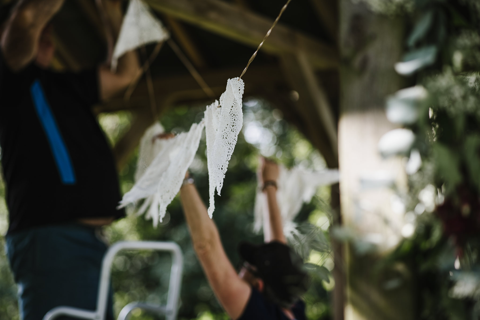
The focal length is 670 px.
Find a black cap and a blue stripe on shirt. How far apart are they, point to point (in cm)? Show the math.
Black cap: at (277, 270), depth ≈ 200.4 cm
Blue stripe on shirt: at (53, 134), depth ≈ 211.8 cm
Gap across the image ≈ 81.3 cm
Depth gap = 211.8 - 200.4 = 11.4 cm
Total distance = √(gap across the image² + depth gap²) = √(81.3² + 11.4²) = 82.1 cm
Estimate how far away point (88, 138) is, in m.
2.196
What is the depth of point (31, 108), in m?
2.136
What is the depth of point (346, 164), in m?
2.220
